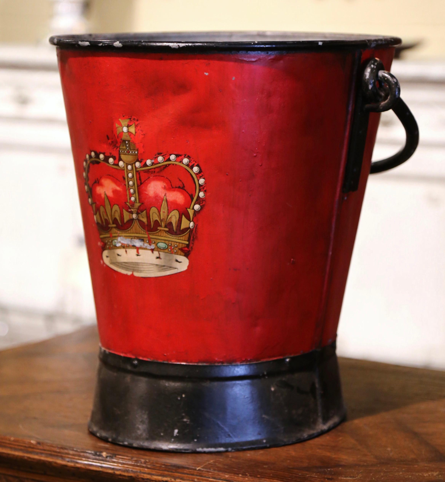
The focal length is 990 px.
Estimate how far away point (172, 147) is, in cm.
74.8
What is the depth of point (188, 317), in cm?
79.1
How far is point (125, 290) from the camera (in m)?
0.804
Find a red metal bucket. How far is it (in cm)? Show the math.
Pixel: (221, 224)
Endpoints: (204, 449), (238, 33)
Apparent size = √((238 − 204)² + (449 − 33)²) = 417 px
Actual size ≈ 33.0 cm
Depth = focal length × actual size ÷ apparent size = 990 × 33.0 ÷ 417 = 78.3 cm
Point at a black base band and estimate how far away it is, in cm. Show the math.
Pixel: (216, 402)
Endpoints: (94, 406), (341, 398)
Apparent size = √((341 − 94)² + (406 − 398)²) = 247 px
Actual size ≈ 20.2 cm
Depth = focal length × actual size ÷ apparent size = 990 × 20.2 ÷ 247 = 81.0 cm
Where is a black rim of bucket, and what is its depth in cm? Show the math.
Pixel: (223, 41)
Endpoints: (51, 41), (401, 41)
Apparent size = 401 − 51 = 350 px
Actual size ≈ 26.6 cm
Depth = focal length × actual size ÷ apparent size = 990 × 26.6 ÷ 350 = 75.2 cm
